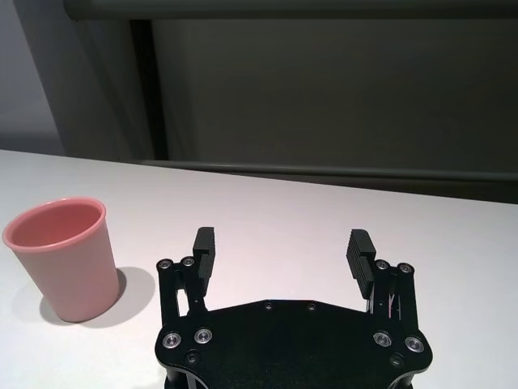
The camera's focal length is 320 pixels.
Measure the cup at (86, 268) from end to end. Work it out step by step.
True span ~ 9.8 cm
Edge pixels: (40, 205), (112, 304)
Span in the image = sqrt((112 - 40)**2 + (304 - 205)**2) = 122 px
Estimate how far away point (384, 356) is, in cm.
9.9
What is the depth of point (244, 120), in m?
0.900
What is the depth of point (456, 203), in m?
0.412
